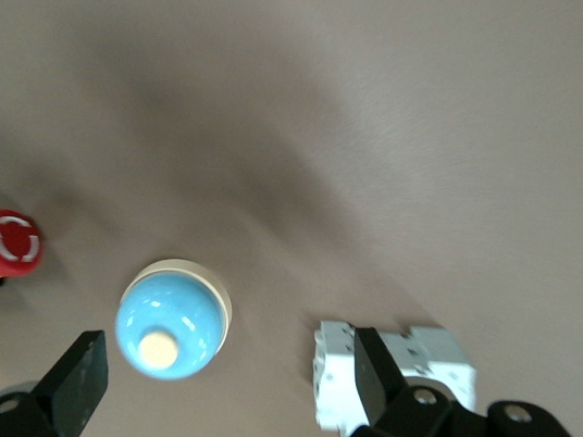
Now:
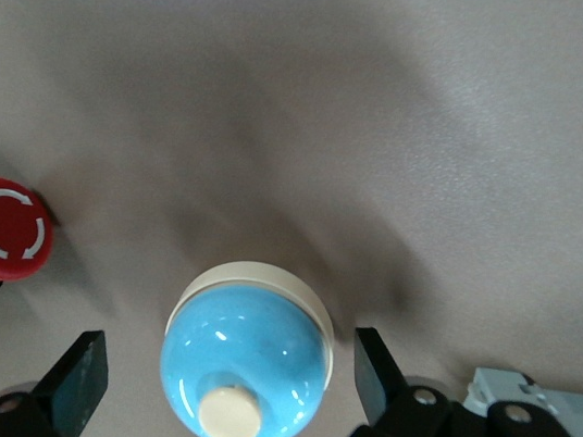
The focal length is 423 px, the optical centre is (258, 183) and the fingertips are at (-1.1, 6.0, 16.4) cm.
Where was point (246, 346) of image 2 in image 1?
[170, 309]
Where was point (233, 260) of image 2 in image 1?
[166, 258]
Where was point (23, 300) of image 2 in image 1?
[17, 293]
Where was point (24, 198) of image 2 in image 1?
[23, 222]
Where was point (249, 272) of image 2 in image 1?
[175, 265]
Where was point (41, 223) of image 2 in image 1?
[35, 238]
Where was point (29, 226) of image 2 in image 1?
[26, 240]
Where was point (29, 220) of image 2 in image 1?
[26, 236]
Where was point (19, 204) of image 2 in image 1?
[19, 226]
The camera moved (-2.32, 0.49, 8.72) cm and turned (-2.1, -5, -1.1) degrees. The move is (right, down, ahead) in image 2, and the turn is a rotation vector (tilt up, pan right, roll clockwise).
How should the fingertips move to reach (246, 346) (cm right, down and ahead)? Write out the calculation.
Same point in image 1: (170, 309)
Lens distortion: small
Without the rotation = (170, 309) rotated by (2.1, 5, 1.1) degrees = (206, 289)
Disparity in y = 289 - 346 = -57 px
Pixels from centre = 289 - 183 = 106 px
Depth = (focal length × move down - pixels from centre × move ahead) / disparity = (423 × 0.49 - 106 × 8.72) / (-57) = (207.27 - 924.32) / (-57) = -717.05 / (-57) = 12.6 cm
Right of the camera = (x - centre x) × depth / focal length = (246 - 258) × 12.6 / 423 = -0.4 cm
Down from the camera = (y - centre y) × depth / focal length = (346 - 183) × 12.6 / 423 = 4.9 cm
From the fingertips = (right, down, depth) - fingertips = (-0.4, 4.9, 12.6) - (-1.1, 6.0, 16.4) = (0.7, -1.1, -3.8) cm
Between the fingers? maybe
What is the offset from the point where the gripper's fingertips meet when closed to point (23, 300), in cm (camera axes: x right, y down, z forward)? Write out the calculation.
Same point in image 1: (17, 293)
Lens distortion: small
Without the rotation = (17, 293) rotated by (2.1, 5, 1.1) degrees = (64, 268)
Disparity in x = 64 - 23 = 41 px
Pixels from centre = 64 - 258 = -194 px
Depth = (focal length × move right - pixels from centre × move ahead) / disparity = (423 × (-2.32) - (-194) × 8.72) / 41 = (-981.36 - (-1691.68)) / 41 = 710.32 / 41 = 17.3 cm
Right of the camera = (x - centre x) × depth / focal length = (23 - 258) × 17.3 / 423 = -9.6 cm
Down from the camera = (y - centre y) × depth / focal length = (300 - 183) × 17.3 / 423 = 4.8 cm
From the fingertips = (right, down, depth) - fingertips = (-9.6, 4.8, 17.3) - (-1.1, 6.0, 16.4) = (-8.5, -1.2, 0.9) cm
Between the fingers? no
